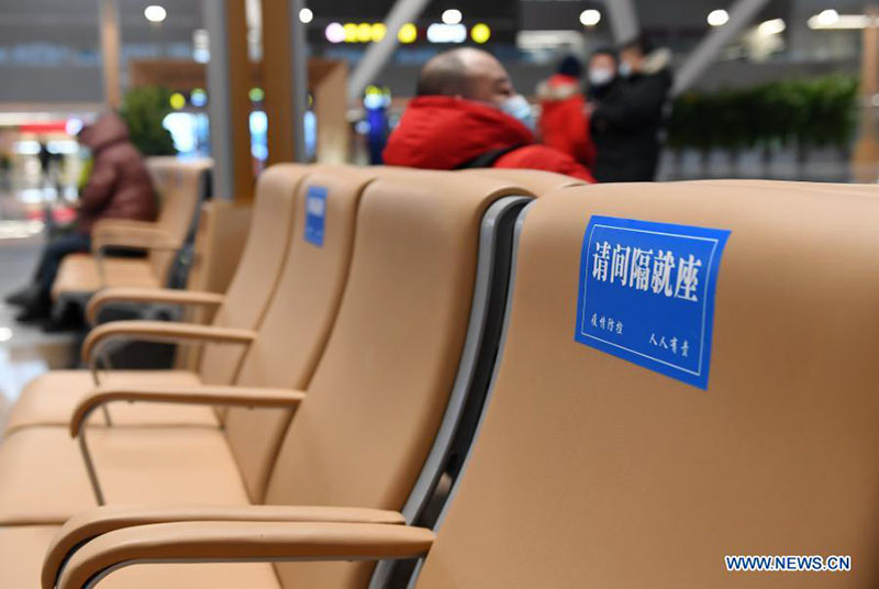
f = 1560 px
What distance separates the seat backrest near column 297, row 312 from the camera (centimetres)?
320.9 cm
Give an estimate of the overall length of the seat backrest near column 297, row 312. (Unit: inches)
27.3 in
